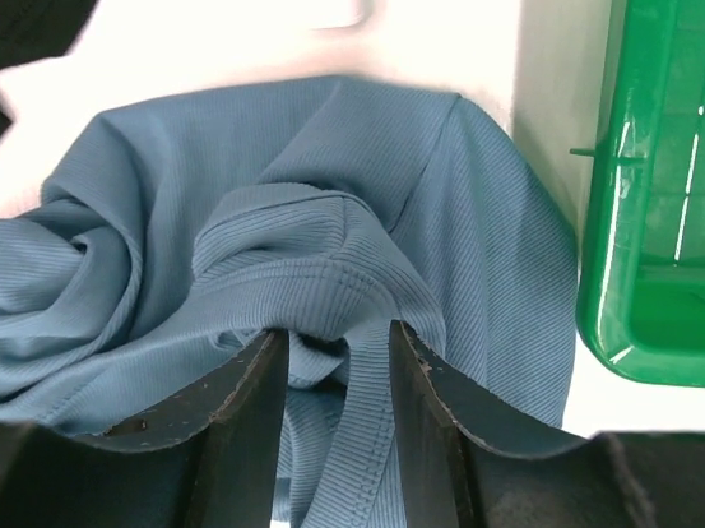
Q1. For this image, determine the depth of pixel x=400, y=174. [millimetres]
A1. 170 mm

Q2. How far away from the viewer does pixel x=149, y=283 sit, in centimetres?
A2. 19.3 cm

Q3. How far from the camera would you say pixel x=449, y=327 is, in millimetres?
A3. 173 mm

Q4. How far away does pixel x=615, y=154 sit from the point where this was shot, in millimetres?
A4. 127 mm

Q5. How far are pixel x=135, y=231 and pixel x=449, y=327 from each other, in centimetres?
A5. 12.2 cm

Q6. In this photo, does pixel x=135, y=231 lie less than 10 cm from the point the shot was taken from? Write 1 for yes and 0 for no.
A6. 0

